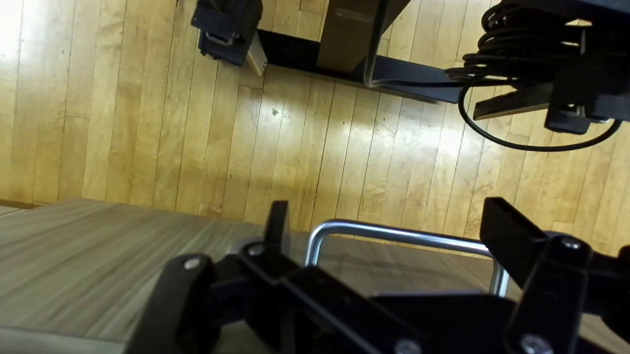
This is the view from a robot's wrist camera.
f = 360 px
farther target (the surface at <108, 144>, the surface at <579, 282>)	surface at <108, 144>
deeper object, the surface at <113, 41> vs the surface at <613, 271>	surface at <113, 41>
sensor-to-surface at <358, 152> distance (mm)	917
